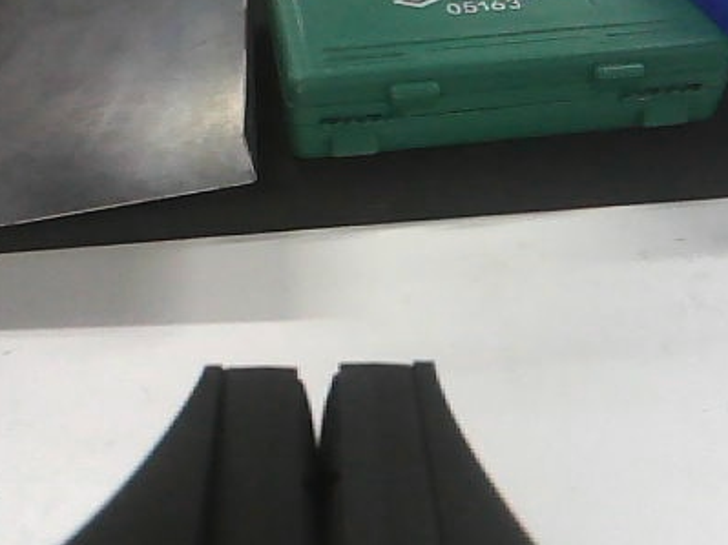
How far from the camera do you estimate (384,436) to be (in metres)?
0.100

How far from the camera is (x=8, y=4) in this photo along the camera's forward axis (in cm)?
87.0

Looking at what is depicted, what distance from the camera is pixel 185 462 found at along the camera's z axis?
9.5cm

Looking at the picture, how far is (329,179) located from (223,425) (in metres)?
0.598

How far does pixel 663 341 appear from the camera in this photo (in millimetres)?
602

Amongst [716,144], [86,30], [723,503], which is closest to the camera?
[723,503]

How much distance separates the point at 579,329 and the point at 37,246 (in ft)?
1.302

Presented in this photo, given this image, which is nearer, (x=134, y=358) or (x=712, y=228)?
(x=134, y=358)

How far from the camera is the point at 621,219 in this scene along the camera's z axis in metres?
0.697

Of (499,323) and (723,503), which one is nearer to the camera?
(723,503)

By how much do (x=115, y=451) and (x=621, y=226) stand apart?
1.309ft

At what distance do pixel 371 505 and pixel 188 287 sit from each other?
0.565m

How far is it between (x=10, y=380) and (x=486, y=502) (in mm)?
540

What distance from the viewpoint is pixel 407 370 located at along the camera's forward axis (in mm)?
115

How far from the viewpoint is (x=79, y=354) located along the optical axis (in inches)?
23.30

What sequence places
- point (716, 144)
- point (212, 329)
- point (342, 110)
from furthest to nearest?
point (716, 144), point (342, 110), point (212, 329)

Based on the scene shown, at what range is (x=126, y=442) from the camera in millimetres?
539

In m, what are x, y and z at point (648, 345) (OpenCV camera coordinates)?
(0.183, 0.046, 0.600)

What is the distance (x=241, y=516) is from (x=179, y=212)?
2.003 feet

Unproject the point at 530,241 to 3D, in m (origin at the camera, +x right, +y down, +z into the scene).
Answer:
(0.123, -0.023, 0.678)

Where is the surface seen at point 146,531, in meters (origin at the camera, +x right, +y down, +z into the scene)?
(-0.020, 0.023, 0.084)

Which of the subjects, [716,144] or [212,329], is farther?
[716,144]

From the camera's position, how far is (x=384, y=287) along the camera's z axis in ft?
2.100
